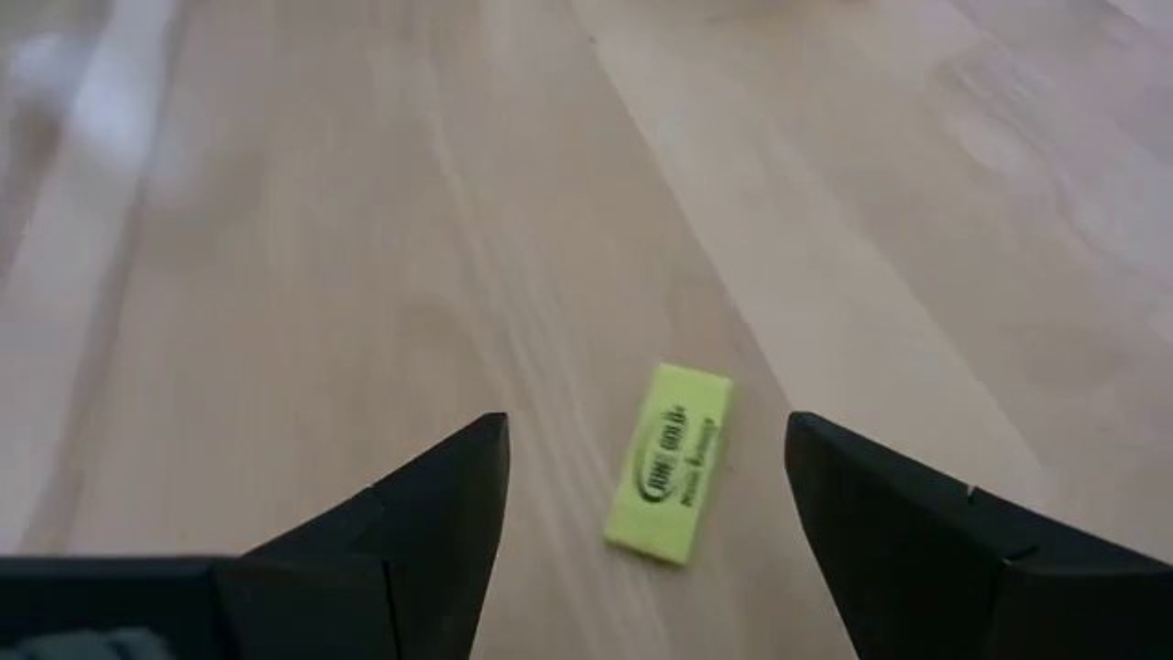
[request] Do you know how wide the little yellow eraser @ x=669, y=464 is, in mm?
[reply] 20 millimetres
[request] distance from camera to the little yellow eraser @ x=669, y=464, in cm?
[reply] 13.9 centimetres
